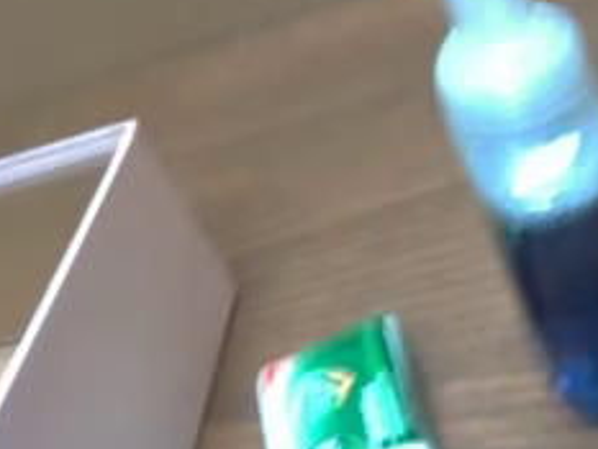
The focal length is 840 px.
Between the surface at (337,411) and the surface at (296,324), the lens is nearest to the surface at (337,411).
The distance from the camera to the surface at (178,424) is 32.9 centimeters.
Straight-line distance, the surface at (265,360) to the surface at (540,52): 19.9 centimeters.
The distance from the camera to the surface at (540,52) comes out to 21.1 centimeters.
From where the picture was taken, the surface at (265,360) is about 36.4 centimeters away.
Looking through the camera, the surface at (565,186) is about 22.0 centimeters away.
